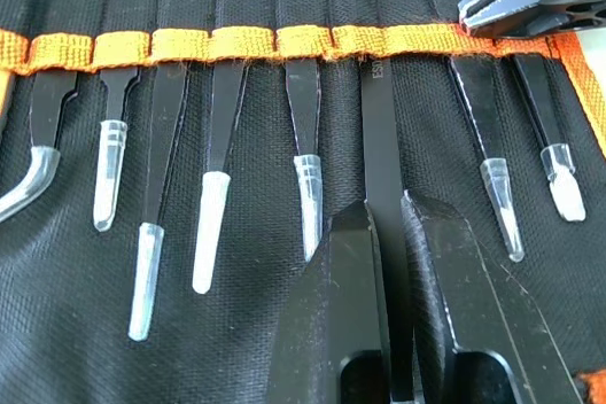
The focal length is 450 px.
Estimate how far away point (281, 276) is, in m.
0.10
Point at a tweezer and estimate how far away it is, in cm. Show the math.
Location: (475, 90)
Opposite edges: (469, 67), (522, 258)
Size in the image = √((522 − 469)² + (258 − 67)²) = 198 px
Real size ≈ 5.3 cm
Distance from the camera = focal length × real size ÷ size in the image = 450 × 5.3 ÷ 198 = 12.0 cm
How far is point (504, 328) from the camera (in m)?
0.06
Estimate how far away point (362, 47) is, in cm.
12.4
